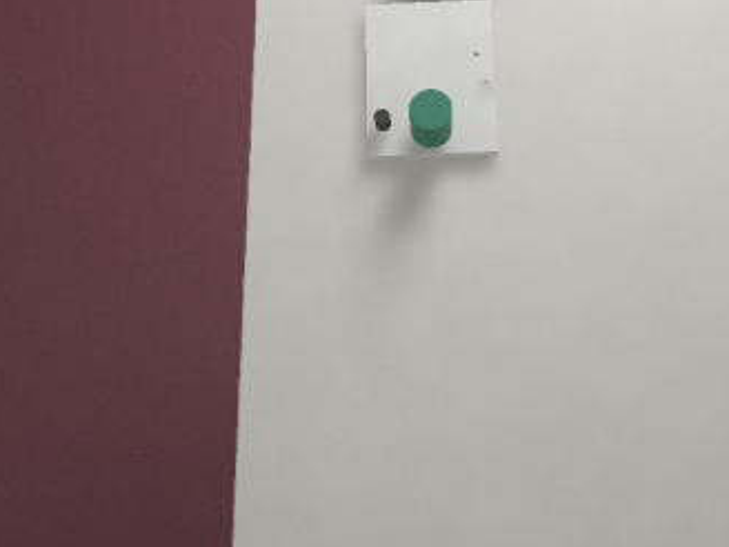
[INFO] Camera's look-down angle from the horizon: 73 degrees
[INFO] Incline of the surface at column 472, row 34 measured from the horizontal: 0 degrees
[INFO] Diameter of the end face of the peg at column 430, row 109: 4.7 centimeters
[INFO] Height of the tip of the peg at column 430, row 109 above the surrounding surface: 4.9 centimeters
